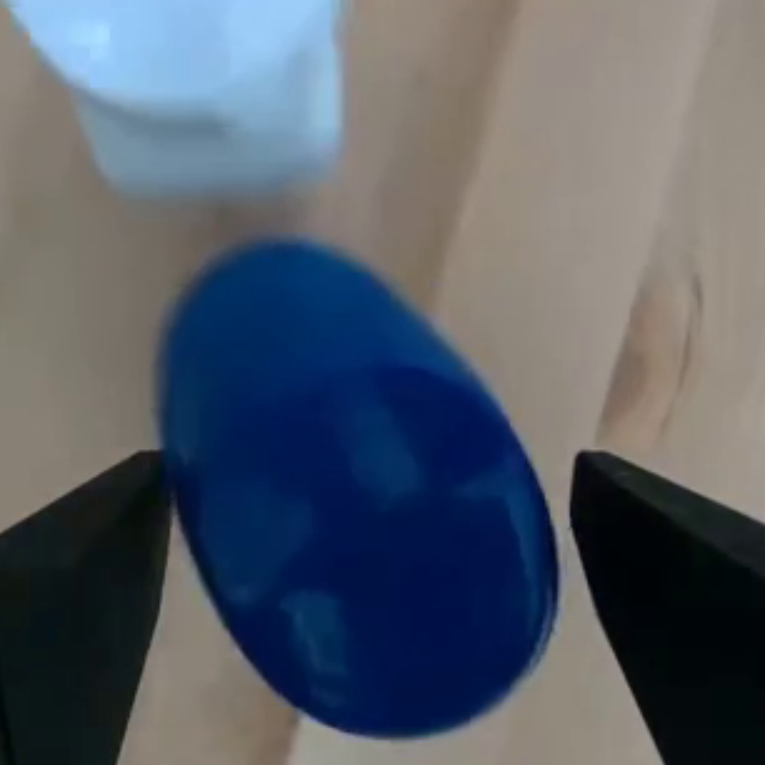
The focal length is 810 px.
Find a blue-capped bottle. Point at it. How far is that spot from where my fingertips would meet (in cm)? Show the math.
Where the fingertips would meet: at (384, 480), depth ≈ 10.9 cm
Blue-capped bottle: at (356, 521), depth ≈ 8.3 cm
Forward = object depth - fingertip depth = 8.3 - 10.9 = -2.6 cm
Right of the fingertips ≈ -0.5 cm
Down from the fingertips ≈ 0.0 cm
Distance = √(forward² + right² + down²) = √((-2.6)² + (-0.5)² + 0.0²) = 2.6 cm
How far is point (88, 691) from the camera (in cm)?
7.6
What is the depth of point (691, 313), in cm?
17.6
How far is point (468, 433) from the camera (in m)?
0.09
